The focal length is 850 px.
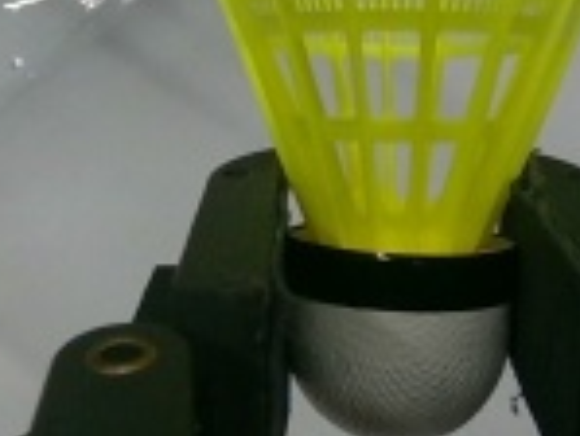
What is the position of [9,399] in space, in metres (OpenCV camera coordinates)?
(-0.091, 0.059, 0.285)

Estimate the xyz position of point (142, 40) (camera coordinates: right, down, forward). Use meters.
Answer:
(-0.058, -0.070, 0.333)

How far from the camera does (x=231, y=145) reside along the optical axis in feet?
1.046

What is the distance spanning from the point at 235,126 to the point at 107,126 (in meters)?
0.048

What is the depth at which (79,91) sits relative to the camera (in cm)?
32.4

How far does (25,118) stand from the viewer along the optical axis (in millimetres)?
319

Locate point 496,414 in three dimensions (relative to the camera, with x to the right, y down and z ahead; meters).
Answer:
(0.071, 0.067, 0.290)

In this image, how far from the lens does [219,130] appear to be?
321 mm

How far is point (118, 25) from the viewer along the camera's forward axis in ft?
1.099

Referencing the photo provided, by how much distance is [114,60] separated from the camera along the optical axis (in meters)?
0.330

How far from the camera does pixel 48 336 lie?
292 millimetres

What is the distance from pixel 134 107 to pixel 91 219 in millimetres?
47

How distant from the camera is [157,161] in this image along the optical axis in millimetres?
316

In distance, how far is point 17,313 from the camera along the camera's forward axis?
294 millimetres

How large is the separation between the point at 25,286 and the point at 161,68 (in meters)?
0.097
